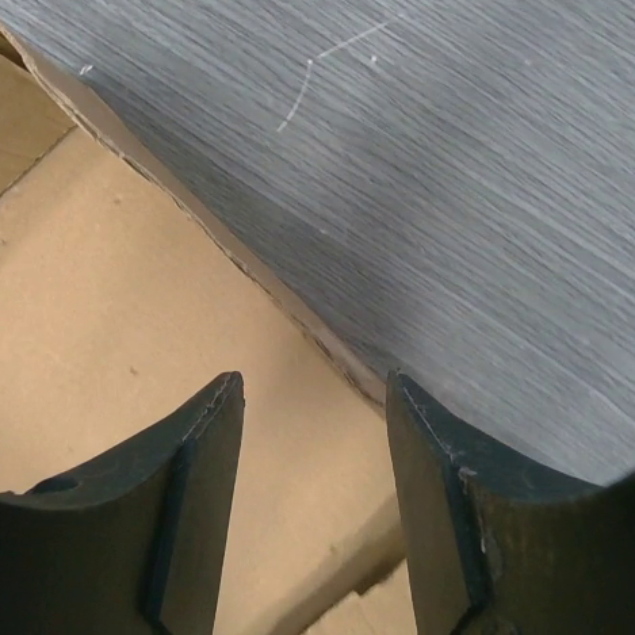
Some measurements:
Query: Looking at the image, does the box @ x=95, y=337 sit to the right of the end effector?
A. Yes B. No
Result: B. No
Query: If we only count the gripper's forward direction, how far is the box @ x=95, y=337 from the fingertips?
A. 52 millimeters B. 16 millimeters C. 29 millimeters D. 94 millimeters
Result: A. 52 millimeters
